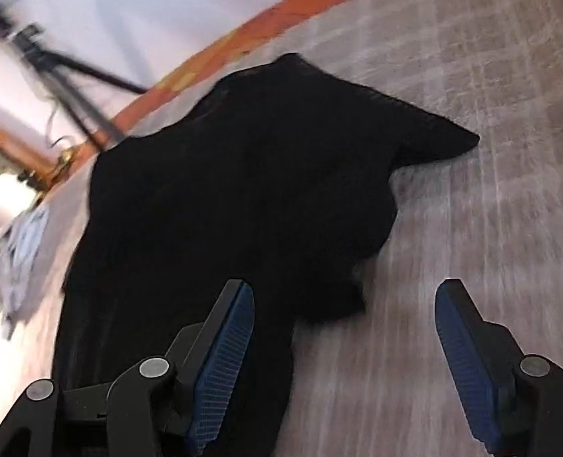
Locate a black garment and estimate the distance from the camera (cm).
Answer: <252, 172>, 24 centimetres
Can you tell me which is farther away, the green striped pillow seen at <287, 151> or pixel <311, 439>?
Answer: green striped pillow not found
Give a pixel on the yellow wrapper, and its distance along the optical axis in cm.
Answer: not in view
